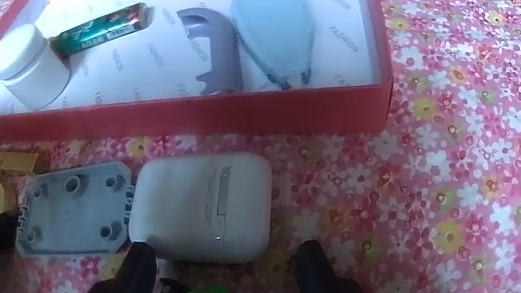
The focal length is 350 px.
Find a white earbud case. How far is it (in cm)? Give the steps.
Pixel: (205, 207)
Endpoints: (198, 262), (201, 154)
Apparent size = √((201 - 198)² + (262 - 154)²) = 108 px
Physical size ≈ 4.0 cm
Depth = focal length · physical size / apparent size = 350 · 4.0 / 108 = 13.0 cm
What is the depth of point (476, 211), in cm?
11.2
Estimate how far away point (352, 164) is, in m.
0.138
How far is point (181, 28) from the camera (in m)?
0.205
